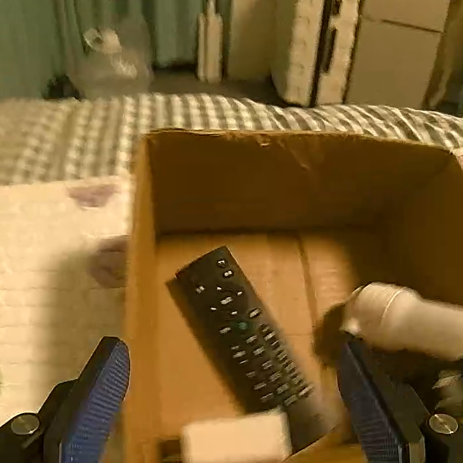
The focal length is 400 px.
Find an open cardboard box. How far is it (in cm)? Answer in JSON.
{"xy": [299, 180], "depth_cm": 27.6}
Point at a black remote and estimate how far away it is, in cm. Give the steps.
Pixel: (246, 337)
Endpoints: (219, 373), (281, 334)
Size in the image = √((281 - 219)² + (373 - 334)²) = 73 px
Physical size ≈ 5.0 cm
Distance from the camera = focal length × physical size / size in the image = 400 × 5.0 / 73 = 27.4 cm
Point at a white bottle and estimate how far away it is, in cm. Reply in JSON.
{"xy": [416, 321], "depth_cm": 23.6}
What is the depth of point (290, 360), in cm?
25.6
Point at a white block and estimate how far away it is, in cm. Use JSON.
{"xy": [237, 438], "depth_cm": 19.8}
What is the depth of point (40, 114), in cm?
41.9
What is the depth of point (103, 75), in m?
1.340
